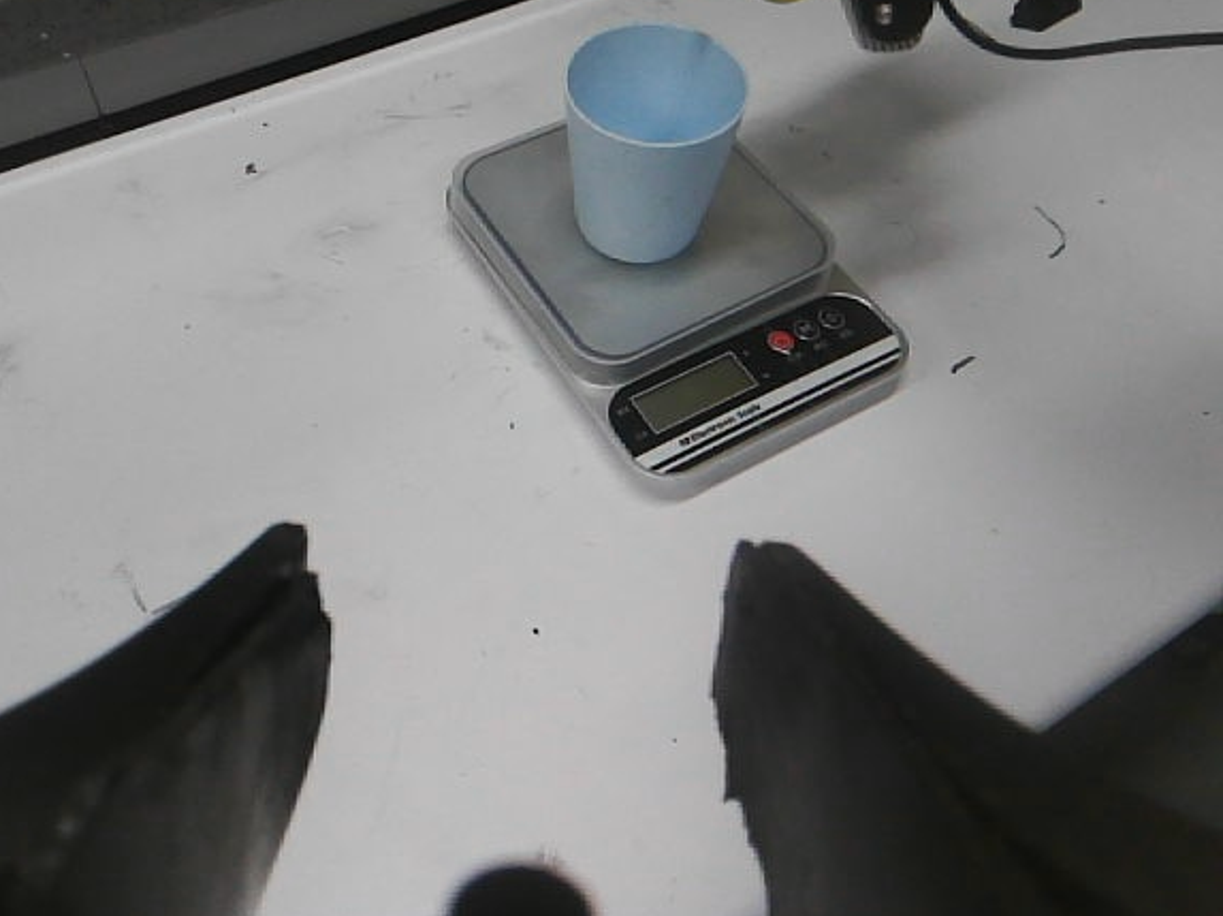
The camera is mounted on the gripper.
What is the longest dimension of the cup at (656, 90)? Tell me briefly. It's about 10.1 centimeters long.
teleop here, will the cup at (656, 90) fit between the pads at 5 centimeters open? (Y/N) N
